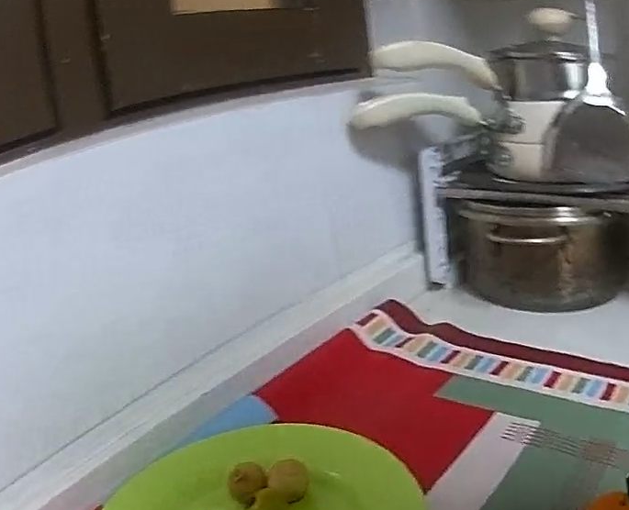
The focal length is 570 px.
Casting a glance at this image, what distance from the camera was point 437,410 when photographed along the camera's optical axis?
41.5 cm

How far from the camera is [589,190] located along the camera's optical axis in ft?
1.616

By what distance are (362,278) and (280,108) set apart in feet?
0.647

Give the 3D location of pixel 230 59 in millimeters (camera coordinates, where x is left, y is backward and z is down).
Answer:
(84, -517, -190)

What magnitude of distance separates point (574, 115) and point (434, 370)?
0.918 feet

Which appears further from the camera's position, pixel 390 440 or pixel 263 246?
pixel 263 246

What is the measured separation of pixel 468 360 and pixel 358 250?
166 millimetres

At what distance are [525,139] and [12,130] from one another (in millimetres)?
459

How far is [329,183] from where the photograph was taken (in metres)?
0.536

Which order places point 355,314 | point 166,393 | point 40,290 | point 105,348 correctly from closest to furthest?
point 40,290 < point 105,348 < point 166,393 < point 355,314

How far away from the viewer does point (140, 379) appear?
39.8 cm

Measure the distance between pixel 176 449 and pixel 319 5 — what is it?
48.0 centimetres

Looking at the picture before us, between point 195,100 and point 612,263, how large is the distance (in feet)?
1.453

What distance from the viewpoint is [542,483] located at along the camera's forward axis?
0.314 m

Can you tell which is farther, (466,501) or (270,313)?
(270,313)

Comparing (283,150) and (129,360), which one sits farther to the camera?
(283,150)

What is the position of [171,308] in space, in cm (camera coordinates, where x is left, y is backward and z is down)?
(10.8, -41.6, 3.7)

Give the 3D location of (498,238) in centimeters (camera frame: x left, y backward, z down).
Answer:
(-18.1, -54.4, -2.1)

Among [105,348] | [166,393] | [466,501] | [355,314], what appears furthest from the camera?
[355,314]

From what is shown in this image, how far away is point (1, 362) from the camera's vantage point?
12.47 inches

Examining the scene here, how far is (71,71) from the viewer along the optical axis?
40.3 centimetres

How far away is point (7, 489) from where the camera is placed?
314 mm

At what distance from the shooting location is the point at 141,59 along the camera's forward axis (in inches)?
17.60
